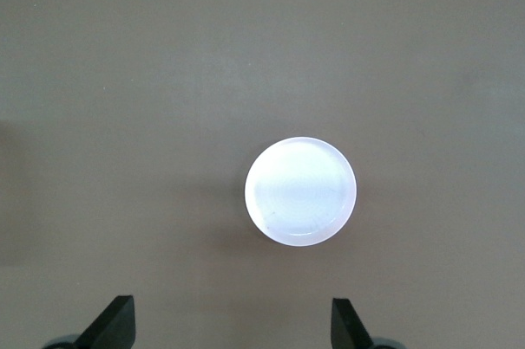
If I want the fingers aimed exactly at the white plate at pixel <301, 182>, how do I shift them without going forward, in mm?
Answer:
88 millimeters right and 16 millimeters up.
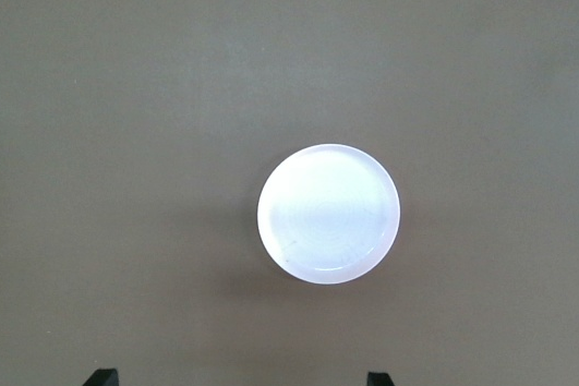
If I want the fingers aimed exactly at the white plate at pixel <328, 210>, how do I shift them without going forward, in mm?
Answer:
87 millimeters right and 37 millimeters up.
